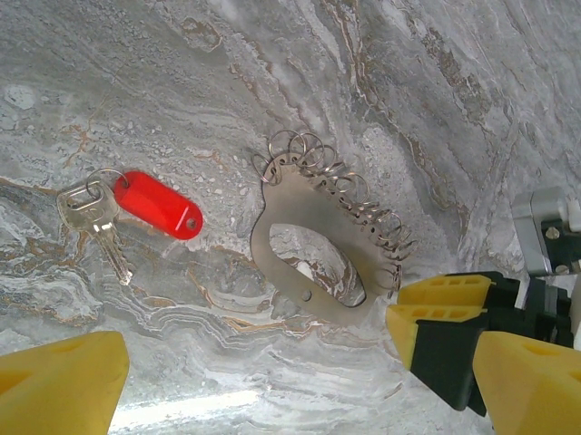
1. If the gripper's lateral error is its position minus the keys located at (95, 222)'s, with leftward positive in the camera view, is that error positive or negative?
negative
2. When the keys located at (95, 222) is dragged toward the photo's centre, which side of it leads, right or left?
right
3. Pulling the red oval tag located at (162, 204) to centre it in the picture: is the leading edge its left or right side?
right
